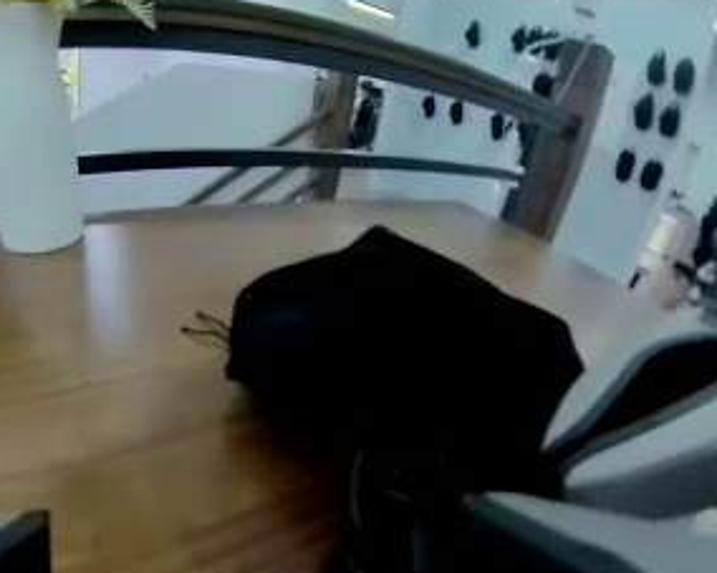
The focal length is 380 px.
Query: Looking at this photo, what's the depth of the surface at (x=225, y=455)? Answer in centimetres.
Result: 18.1 cm
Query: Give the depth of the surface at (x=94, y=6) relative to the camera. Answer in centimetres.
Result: 33.9 cm
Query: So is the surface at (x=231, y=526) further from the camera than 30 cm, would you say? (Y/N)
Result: N
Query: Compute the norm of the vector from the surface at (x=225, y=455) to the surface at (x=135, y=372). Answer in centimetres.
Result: 8.7 cm
